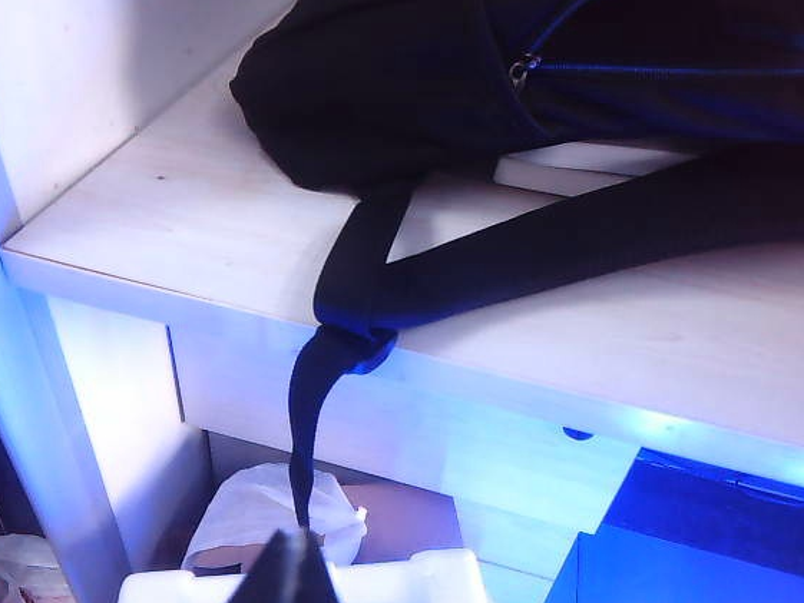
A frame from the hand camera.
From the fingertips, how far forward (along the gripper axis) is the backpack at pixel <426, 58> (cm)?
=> Still 27.8 centimetres.
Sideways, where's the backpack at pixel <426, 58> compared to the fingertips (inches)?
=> 1.6 inches to the right, more or less.
